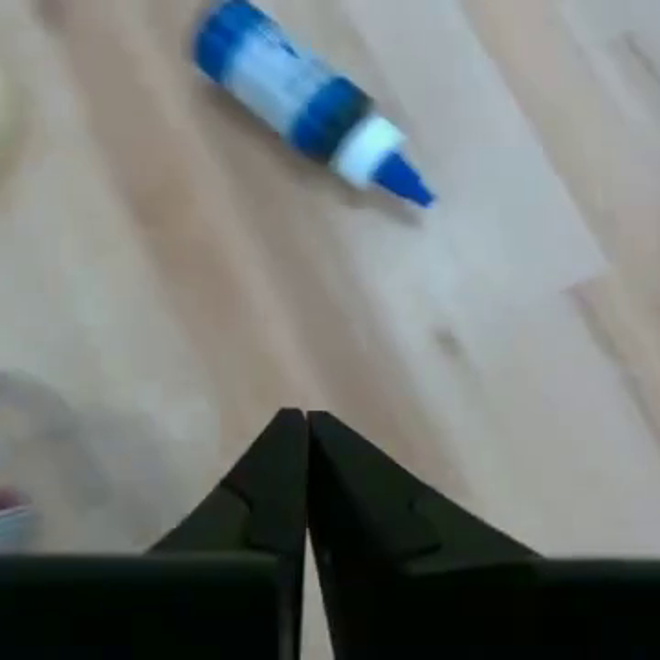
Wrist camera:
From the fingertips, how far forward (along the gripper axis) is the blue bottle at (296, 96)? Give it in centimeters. 16.1 centimeters
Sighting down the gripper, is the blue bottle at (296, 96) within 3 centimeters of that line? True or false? false
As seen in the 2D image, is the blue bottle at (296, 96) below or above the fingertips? above
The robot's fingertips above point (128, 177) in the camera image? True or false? false
